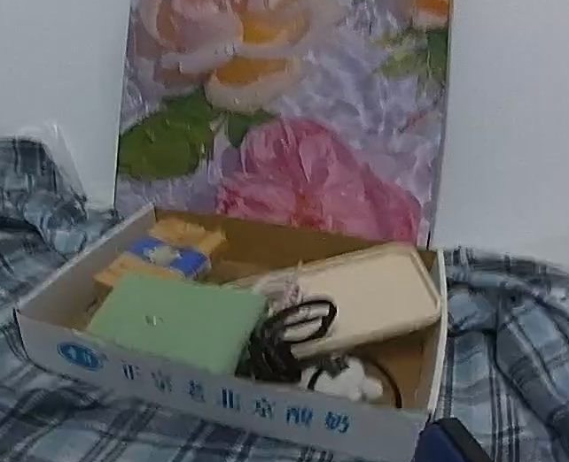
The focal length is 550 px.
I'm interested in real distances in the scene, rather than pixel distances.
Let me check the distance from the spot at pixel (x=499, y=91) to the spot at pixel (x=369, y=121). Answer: About 0.138 m apart.
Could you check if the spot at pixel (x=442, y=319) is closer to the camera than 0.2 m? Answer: no
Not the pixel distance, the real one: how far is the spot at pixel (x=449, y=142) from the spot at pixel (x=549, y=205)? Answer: Just about 0.117 m.
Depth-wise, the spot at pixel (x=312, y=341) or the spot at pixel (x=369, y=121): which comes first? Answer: The spot at pixel (x=312, y=341), I think.
